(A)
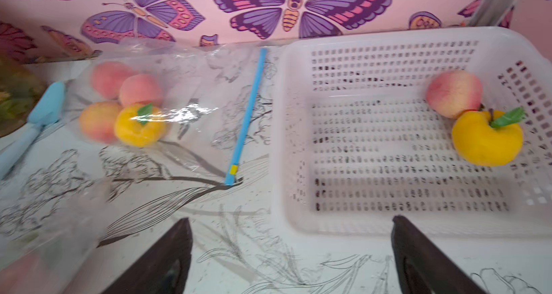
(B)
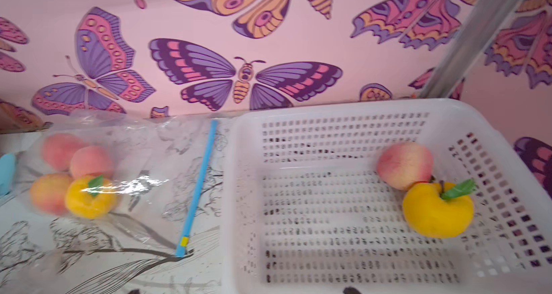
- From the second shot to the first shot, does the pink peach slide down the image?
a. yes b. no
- b
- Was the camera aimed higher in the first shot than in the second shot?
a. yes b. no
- b
